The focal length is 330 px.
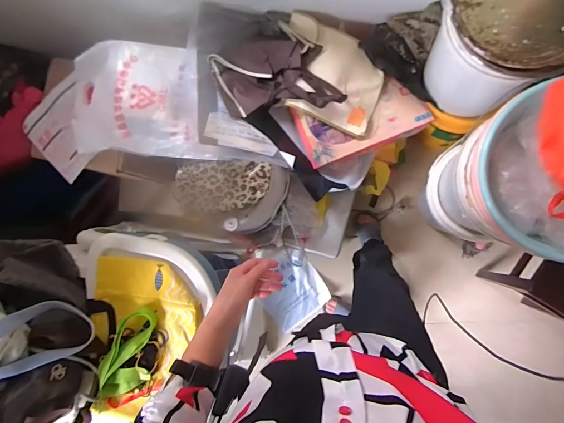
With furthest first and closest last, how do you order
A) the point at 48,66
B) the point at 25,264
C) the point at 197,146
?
1. the point at 48,66
2. the point at 197,146
3. the point at 25,264

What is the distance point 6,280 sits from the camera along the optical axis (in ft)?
2.19

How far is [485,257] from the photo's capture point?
126.7 cm

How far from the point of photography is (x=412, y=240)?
1378mm

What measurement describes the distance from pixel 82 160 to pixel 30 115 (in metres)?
0.24

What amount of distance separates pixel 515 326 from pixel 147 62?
5.069 feet

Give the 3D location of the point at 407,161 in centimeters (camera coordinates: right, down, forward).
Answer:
(52.5, -20.9, 134.0)

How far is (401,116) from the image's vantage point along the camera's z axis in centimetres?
101.0

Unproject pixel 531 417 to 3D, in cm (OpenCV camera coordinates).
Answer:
(93.4, 76.7, 117.7)

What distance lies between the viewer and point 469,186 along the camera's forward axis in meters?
0.69

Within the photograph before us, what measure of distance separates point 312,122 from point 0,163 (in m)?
1.06

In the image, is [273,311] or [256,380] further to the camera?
[273,311]

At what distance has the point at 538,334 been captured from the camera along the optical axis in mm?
1146

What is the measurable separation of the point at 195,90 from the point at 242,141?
7.51 inches

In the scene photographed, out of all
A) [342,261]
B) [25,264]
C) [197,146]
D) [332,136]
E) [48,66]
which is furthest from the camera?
[342,261]

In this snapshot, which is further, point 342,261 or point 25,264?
point 342,261

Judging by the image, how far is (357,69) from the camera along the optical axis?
0.99m

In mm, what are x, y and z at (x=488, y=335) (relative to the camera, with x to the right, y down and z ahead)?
(813, 486, 1250)

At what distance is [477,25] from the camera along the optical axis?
2.179 feet

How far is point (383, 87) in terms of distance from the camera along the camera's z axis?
1007 millimetres

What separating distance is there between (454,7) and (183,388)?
86.3 cm

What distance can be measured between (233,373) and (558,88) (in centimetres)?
64.9

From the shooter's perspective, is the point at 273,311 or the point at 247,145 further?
the point at 273,311
